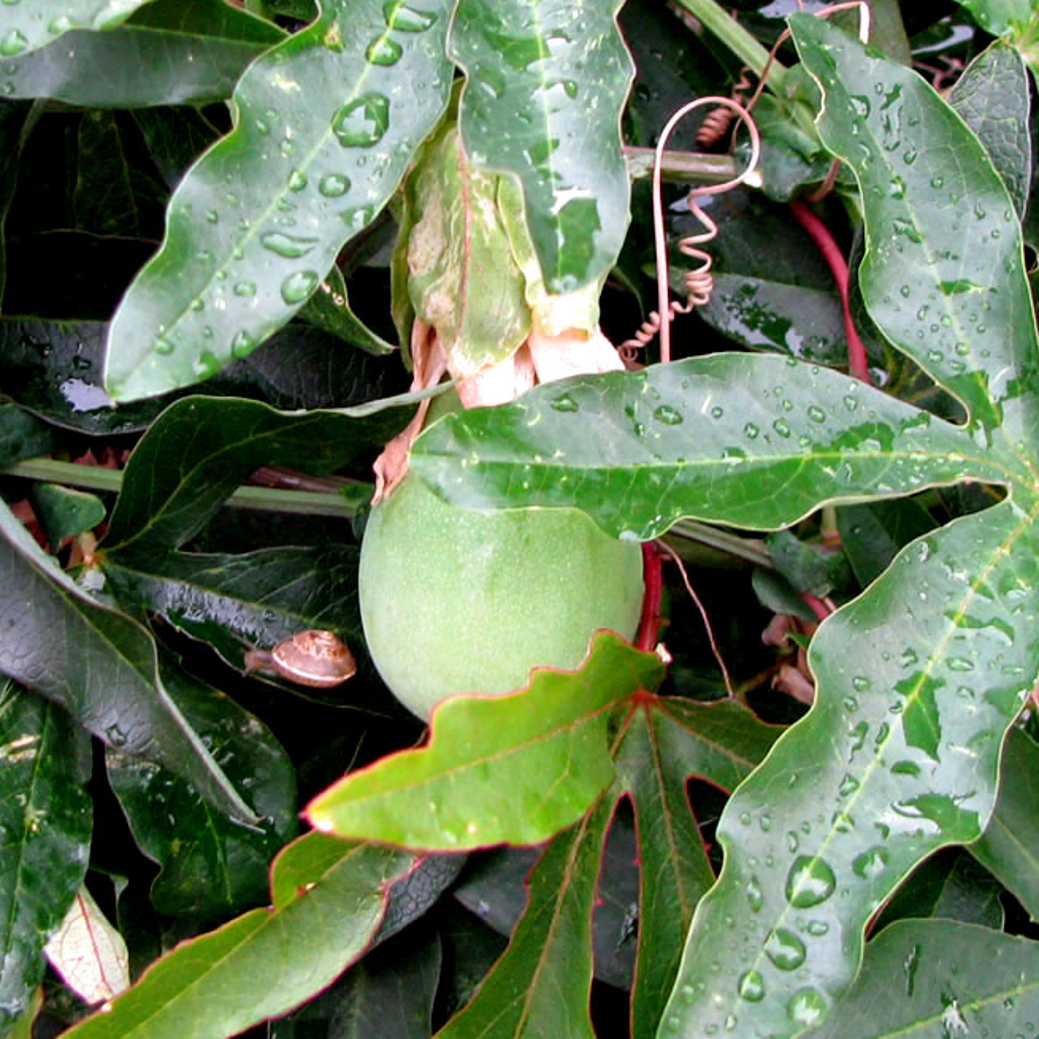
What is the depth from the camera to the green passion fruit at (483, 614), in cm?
32.6
